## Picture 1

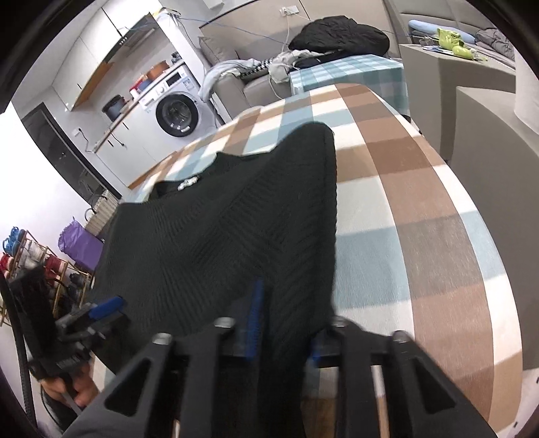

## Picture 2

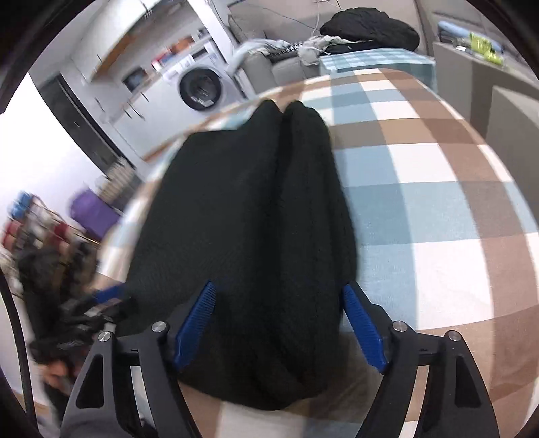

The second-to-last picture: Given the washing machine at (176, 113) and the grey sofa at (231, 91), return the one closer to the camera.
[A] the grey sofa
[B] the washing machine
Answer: A
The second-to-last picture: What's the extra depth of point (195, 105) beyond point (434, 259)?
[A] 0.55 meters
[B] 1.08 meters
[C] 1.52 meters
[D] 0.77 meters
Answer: C
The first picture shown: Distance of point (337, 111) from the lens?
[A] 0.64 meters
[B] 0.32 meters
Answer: B
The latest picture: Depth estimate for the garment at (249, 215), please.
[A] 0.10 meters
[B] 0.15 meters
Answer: B
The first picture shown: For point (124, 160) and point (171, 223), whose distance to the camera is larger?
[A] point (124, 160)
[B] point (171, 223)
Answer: A
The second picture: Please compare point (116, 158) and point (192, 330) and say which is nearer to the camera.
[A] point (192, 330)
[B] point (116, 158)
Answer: A
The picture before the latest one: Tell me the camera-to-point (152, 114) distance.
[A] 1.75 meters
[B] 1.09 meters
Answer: A
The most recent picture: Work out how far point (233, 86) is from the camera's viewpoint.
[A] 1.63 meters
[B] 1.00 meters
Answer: A
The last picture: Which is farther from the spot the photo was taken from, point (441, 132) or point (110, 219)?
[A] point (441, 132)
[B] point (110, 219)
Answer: B
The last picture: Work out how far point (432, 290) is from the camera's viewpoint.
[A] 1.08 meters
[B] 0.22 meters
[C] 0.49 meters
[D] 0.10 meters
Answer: D
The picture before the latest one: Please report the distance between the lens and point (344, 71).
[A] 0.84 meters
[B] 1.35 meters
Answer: A
